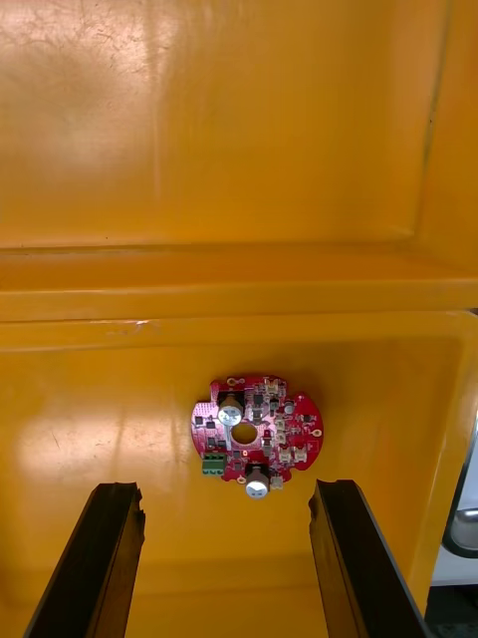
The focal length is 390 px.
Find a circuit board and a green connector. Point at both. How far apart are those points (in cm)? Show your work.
Circuit board: at (238, 426), depth ~ 27.2 cm
Green connector: at (211, 464), depth ~ 27.1 cm
Gap in the image plane ~ 3.2 cm
Depth gap = 27.2 - 27.1 = 0.1 cm
Straight-line distance = sqrt(gap in the image plane**2 + depth gap**2) = sqrt(3.2**2 + 0.1**2) = 3.2 cm
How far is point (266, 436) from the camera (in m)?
0.27
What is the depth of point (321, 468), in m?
0.30
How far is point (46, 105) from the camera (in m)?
0.20
